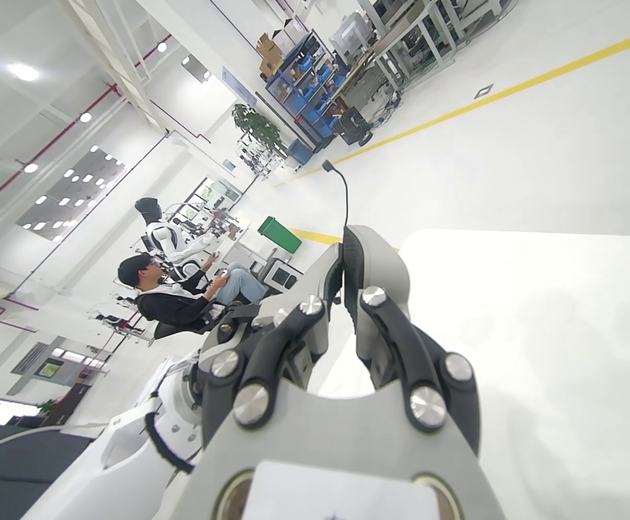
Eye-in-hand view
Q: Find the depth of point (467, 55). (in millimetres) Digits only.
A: 2255
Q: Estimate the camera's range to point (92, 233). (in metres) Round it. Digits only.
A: 5.87
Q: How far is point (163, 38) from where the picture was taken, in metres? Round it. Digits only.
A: 5.27
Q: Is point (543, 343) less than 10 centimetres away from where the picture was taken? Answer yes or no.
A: No.
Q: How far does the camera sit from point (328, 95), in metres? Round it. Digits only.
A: 4.11
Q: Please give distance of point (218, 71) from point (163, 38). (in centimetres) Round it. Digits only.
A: 249
